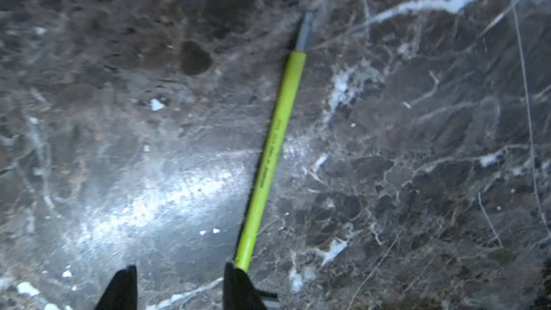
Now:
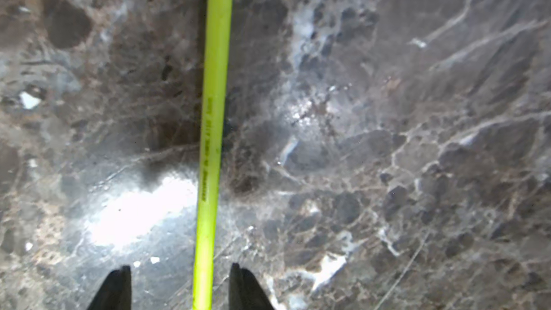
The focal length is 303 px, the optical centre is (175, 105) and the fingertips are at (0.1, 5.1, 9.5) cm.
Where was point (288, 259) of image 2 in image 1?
[308, 240]
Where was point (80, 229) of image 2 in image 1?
[167, 201]
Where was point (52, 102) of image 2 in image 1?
[172, 108]
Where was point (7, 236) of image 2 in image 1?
[112, 200]
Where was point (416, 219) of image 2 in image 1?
[395, 219]
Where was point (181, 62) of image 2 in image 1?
[262, 95]
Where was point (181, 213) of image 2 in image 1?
[242, 197]
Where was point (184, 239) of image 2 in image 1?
[240, 216]
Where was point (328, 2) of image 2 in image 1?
[357, 73]
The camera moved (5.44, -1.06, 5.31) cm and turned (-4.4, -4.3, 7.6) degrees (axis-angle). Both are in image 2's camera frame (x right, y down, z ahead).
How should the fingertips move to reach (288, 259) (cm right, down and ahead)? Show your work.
In image 1: (308, 240)
Lens distortion: small
Corrected for the turn = (308, 240) rotated by (4.4, 4.3, -7.6) degrees = (347, 197)
Shift in y = 197 - 259 = -62 px
Pixels from centre = 197 - 105 = 92 px
Depth = (focal length * move down - pixels from centre * move ahead) / shift = (303 * (-1.06) - 92 * 5.31) / (-62) = (-321.18 - 488.52) / (-62) = -809.7 / (-62) = 13.1 cm
Right of the camera ≈ 4.9 cm
Down from the camera ≈ 6.2 cm
Offset = (right, down, depth) - fingertips = (4.9, 6.2, 13.1) - (0.1, 5.1, 9.5) = (4.8, 1.1, 3.6) cm
Between the fingers? no
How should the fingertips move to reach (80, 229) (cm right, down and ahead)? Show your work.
In image 1: (167, 201)
Lens distortion: small
Corrected for the turn = (167, 201) rotated by (4.4, 4.3, -7.6) degrees = (201, 175)
Shift in x = 201 - 80 = 121 px
Pixels from centre = 201 - 175 = 26 px
Depth = (focal length * move right - pixels from centre * move ahead) / shift = (303 * 5.44 - 26 * 5.31) / 121 = (1648.32 - 138.06) / 121 = 1510.26 / 121 = 12.5 cm
Right of the camera ≈ -3.9 cm
Down from the camera ≈ 4.8 cm
Offset = (right, down, depth) - fingertips = (-3.9, 4.8, 12.5) - (0.1, 5.1, 9.5) = (-4.0, -0.3, 3.0) cm
Between the fingers? no
